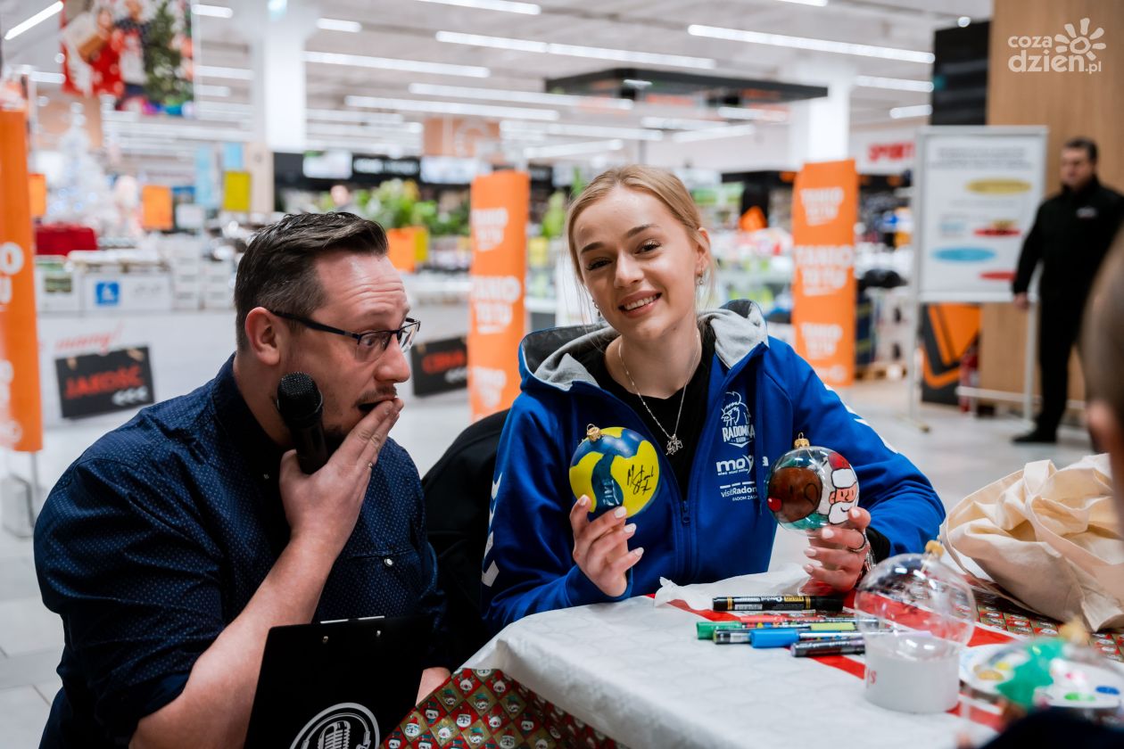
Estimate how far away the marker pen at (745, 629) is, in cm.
134.5
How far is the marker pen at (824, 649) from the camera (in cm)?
127.8
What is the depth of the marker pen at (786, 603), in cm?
147.5
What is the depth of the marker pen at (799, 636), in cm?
130.6
